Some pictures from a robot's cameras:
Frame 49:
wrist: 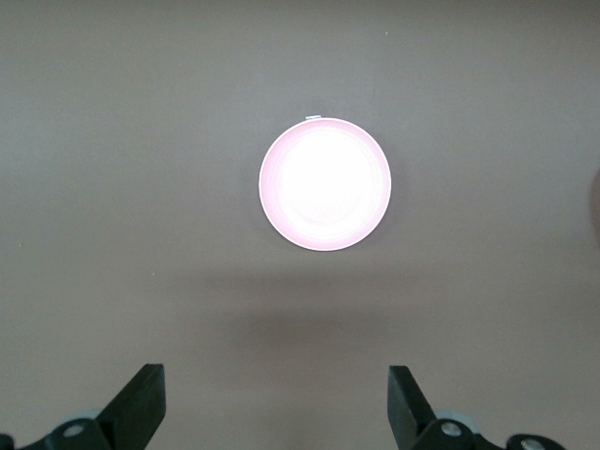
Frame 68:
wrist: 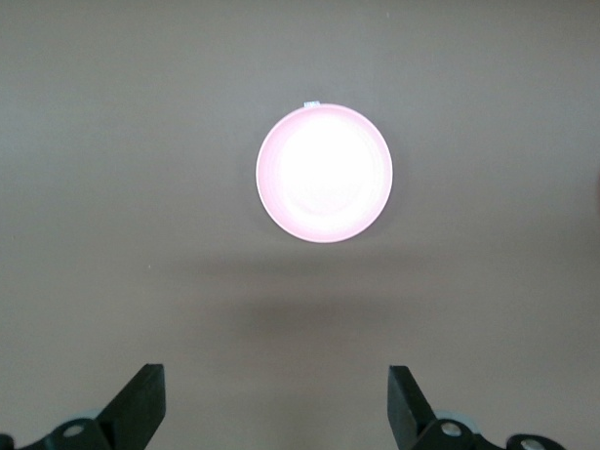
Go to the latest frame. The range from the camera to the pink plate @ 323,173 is 569 millimetres.
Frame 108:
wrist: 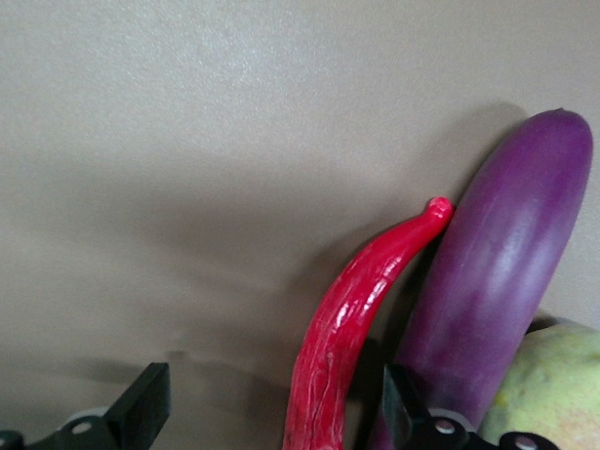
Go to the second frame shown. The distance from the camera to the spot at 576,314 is 587 millimetres.
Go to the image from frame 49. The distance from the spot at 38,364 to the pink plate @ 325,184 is 571 millimetres.
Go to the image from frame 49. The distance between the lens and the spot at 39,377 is 638 millimetres.
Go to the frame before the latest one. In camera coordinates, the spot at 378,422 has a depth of 620 millimetres.
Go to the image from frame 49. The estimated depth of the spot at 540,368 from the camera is 606 millimetres.
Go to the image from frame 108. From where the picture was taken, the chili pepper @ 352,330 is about 144 millimetres away.
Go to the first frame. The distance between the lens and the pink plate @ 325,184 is 587 millimetres.
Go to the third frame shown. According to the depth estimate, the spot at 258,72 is 139 millimetres from the camera.
